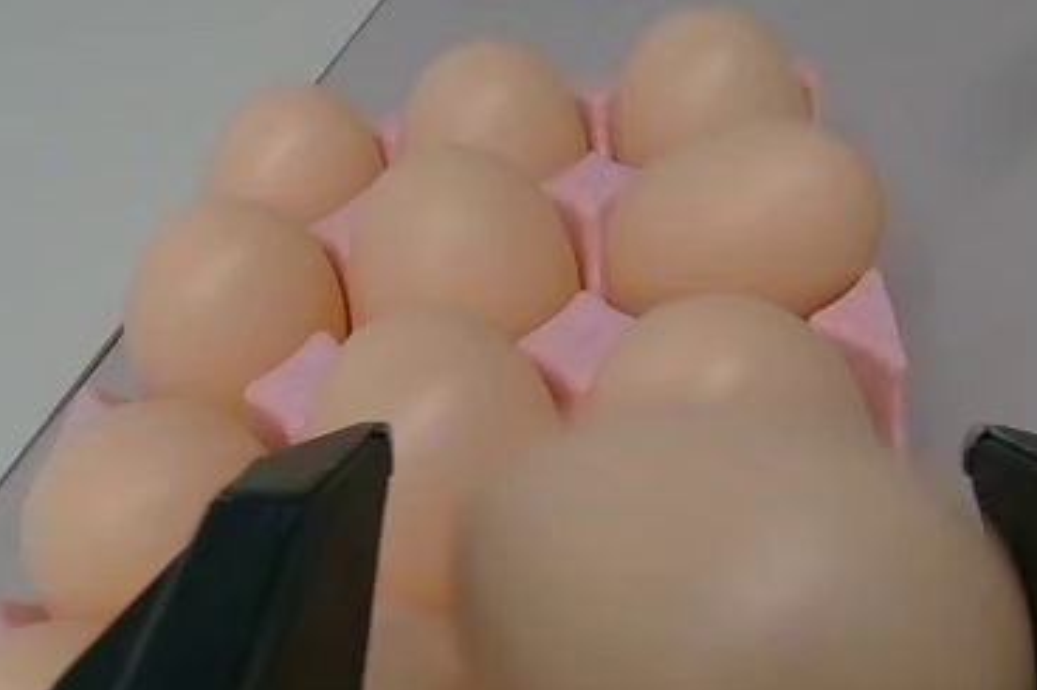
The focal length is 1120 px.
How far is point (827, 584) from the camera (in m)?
0.076
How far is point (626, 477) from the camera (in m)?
0.086
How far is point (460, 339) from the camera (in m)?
0.156
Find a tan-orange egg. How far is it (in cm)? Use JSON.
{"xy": [119, 494], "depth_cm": 14.9}
